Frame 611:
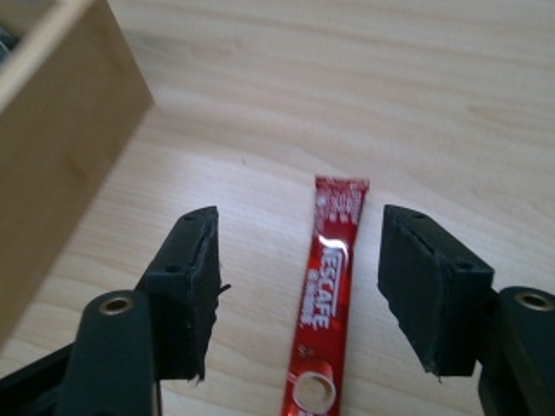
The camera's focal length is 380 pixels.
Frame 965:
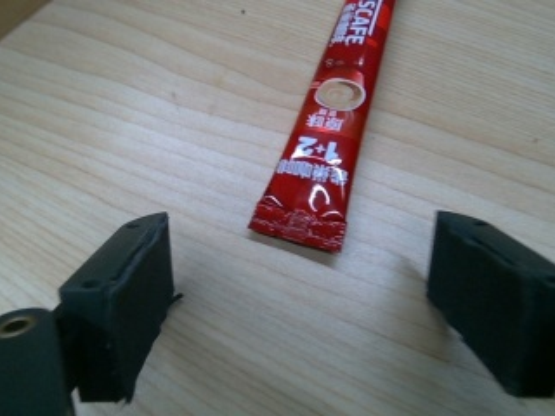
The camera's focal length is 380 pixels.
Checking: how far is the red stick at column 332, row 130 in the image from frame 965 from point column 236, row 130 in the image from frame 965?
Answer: 0.034 m.
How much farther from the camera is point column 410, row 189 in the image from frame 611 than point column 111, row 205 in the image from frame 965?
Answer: 0.081 m.
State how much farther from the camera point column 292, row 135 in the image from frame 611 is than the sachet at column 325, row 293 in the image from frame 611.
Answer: 0.057 m.
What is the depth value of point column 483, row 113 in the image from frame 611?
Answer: 0.219 m.
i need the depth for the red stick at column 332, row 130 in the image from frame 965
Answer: 0.118 m.
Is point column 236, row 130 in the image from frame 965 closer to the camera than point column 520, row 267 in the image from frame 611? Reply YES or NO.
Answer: YES.
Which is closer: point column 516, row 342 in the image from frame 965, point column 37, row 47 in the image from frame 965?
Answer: Point column 516, row 342 in the image from frame 965.
